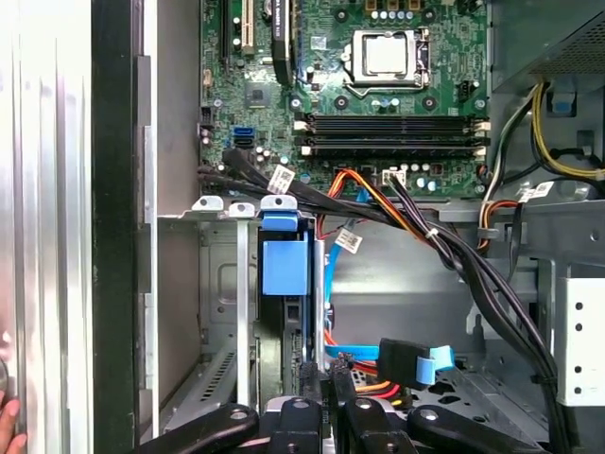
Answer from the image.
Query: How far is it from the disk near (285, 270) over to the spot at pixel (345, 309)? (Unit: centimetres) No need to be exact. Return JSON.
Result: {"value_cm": 17}
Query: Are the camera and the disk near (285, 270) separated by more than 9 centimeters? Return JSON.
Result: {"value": true}
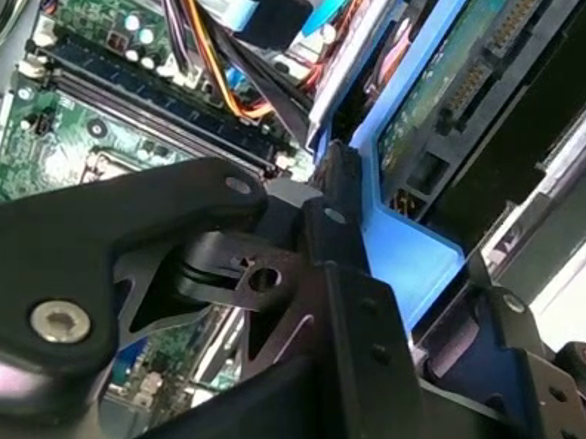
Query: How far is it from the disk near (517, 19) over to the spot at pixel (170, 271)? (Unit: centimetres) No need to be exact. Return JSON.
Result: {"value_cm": 9}
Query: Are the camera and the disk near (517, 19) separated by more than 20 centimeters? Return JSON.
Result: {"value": false}
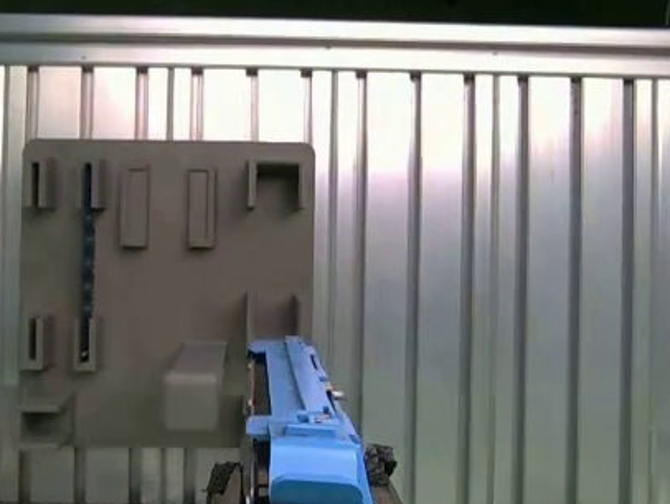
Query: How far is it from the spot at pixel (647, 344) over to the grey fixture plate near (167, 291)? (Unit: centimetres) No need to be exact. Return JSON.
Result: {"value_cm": 35}
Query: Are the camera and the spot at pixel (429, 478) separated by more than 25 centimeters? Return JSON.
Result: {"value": true}
